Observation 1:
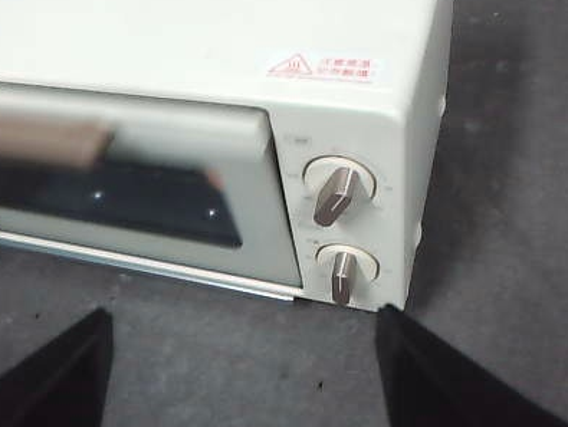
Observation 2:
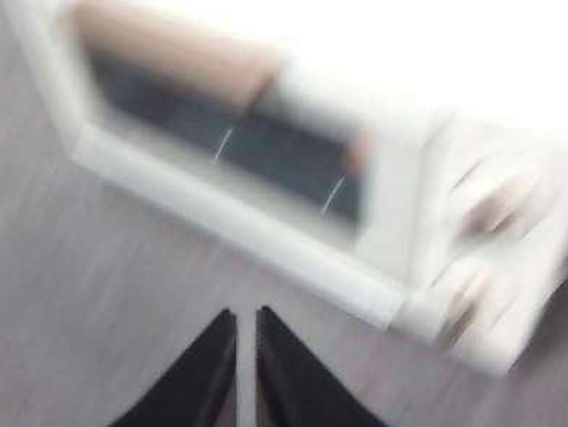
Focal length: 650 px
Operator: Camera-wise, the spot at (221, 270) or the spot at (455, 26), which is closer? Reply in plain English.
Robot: Looking at the spot at (221, 270) and the spot at (455, 26), the camera sits closer to the spot at (455, 26).
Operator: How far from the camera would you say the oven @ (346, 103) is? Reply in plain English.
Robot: Looking through the camera, the oven @ (346, 103) is about 311 mm away.
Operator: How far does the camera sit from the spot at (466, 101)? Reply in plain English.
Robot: The camera depth at the spot at (466, 101) is 268 mm.
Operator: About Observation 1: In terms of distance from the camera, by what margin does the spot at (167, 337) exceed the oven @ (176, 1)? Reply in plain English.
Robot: The camera's distance to the spot at (167, 337) is greater than its distance to the oven @ (176, 1) by 104 mm.
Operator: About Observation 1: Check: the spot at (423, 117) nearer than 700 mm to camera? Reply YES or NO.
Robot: YES
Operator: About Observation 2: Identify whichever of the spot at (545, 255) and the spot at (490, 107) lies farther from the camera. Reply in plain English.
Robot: Out of the spot at (545, 255) and the spot at (490, 107), the one further from the camera is the spot at (545, 255).
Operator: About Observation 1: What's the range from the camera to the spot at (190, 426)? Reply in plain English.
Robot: The image puts the spot at (190, 426) at a depth of 417 mm.
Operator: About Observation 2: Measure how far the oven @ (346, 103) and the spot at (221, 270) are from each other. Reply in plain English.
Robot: The distance from the oven @ (346, 103) to the spot at (221, 270) is 195 mm.
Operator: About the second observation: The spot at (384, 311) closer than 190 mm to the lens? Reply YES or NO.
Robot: NO
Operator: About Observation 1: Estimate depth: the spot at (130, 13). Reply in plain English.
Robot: The z-distance from the camera to the spot at (130, 13) is 353 mm.
